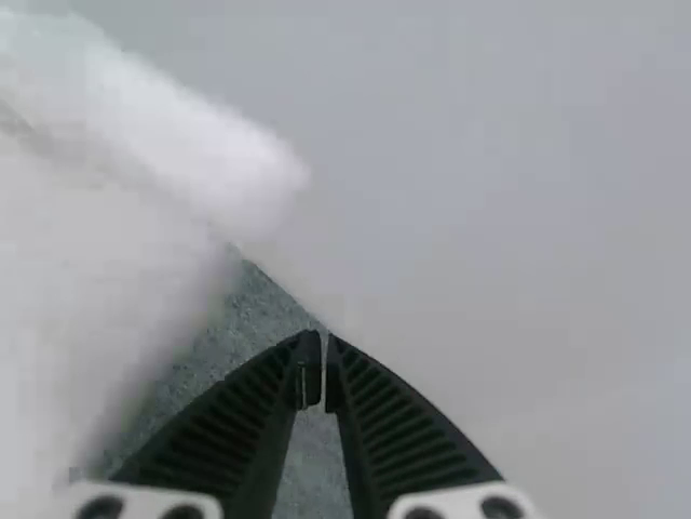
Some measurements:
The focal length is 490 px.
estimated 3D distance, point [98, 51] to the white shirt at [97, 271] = 5.4 inches
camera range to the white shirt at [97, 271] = 10.7 inches
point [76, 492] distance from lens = 2.9 inches
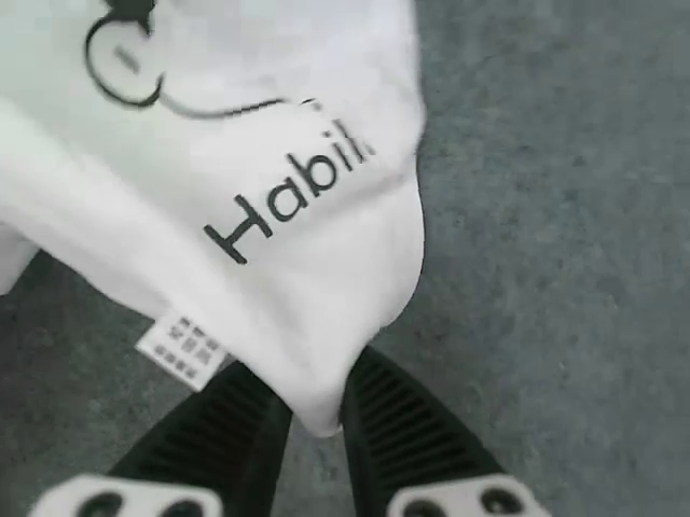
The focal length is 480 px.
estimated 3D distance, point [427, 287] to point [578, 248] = 3.7 inches
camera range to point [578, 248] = 10.8 inches
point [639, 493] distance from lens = 12.4 inches
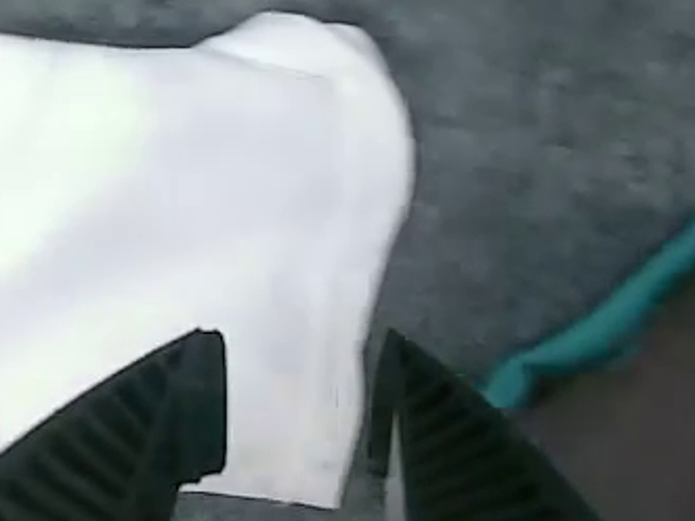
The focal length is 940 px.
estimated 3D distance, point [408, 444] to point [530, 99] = 7.6 inches
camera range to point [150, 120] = 10.3 inches
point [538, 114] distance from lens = 11.2 inches
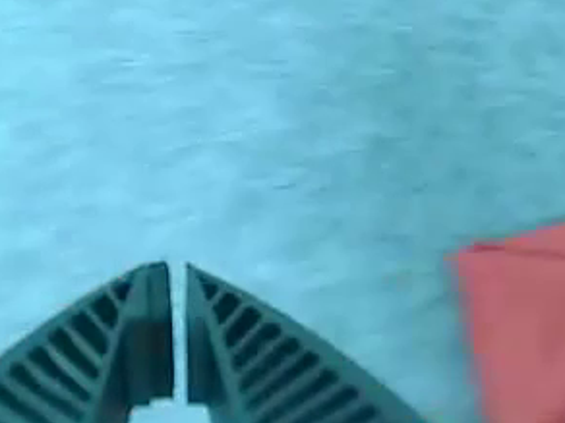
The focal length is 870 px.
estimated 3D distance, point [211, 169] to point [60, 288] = 3.0 inches
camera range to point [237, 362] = 4.4 inches
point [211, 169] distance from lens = 14.1 inches
